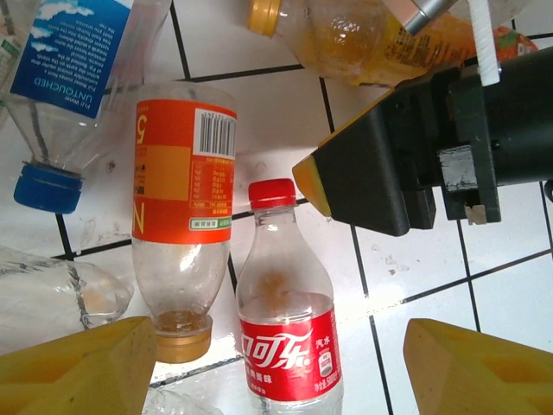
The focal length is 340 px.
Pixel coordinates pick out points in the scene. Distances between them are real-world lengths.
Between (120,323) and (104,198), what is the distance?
0.161m

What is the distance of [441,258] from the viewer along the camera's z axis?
29.2 centimetres

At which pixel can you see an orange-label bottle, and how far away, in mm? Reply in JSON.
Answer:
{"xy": [181, 207], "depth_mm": 180}

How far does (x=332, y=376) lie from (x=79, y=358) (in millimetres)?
168

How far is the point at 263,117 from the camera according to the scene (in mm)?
252

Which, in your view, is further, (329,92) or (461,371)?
(329,92)

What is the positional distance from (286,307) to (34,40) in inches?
7.46

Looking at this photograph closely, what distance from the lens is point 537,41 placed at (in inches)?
12.51

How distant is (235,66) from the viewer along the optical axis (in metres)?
0.246

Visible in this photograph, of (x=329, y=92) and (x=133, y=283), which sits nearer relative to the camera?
(x=133, y=283)

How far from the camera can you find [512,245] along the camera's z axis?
12.24 inches

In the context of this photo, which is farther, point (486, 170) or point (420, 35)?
point (420, 35)

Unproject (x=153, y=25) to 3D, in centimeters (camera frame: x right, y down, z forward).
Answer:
(-7.4, -11.2, 20.6)

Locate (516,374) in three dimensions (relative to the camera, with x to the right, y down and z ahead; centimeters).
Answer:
(5.0, 3.4, 7.0)

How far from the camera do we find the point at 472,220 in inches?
5.64

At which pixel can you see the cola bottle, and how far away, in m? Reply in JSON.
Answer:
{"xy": [286, 328], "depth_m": 0.193}

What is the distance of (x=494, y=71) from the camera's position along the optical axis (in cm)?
13.4

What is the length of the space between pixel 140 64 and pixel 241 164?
0.298 ft

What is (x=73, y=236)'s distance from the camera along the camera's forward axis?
0.220m

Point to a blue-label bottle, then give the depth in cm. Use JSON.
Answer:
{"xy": [68, 60], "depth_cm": 16.8}
